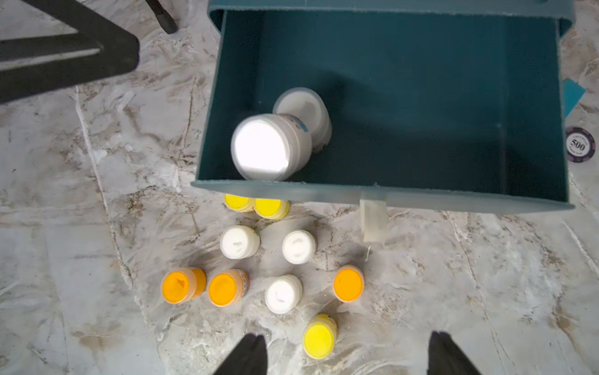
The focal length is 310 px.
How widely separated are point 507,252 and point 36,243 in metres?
0.564

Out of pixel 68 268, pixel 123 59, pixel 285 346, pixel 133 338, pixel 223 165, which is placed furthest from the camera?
pixel 68 268

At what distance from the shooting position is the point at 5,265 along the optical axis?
17.28 inches

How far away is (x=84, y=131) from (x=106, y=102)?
0.148ft

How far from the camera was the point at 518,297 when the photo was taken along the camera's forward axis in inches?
11.92

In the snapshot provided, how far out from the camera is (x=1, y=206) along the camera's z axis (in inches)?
17.88

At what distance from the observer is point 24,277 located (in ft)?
1.413

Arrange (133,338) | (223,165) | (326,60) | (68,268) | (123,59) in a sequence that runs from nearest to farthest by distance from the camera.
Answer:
1. (123,59)
2. (223,165)
3. (326,60)
4. (133,338)
5. (68,268)

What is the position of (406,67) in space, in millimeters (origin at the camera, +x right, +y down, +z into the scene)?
(77, -81, 208)

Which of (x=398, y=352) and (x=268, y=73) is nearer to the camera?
(x=268, y=73)

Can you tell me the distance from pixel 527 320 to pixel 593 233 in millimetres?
118

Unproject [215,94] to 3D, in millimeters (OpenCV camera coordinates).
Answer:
(-44, -48, 175)

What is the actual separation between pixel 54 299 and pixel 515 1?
0.526m

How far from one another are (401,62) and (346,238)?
7.93 inches

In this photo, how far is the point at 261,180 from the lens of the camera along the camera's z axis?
0.164 meters

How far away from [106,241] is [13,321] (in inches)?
5.20

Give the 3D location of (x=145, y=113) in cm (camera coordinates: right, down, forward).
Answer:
(-19.6, -9.1, 43.4)

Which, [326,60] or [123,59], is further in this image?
[326,60]

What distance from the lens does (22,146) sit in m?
0.463

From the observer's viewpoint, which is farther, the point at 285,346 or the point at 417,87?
the point at 285,346

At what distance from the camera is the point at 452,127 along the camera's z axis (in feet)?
0.644

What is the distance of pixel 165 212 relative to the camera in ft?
1.332

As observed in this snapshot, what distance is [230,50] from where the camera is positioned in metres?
0.184
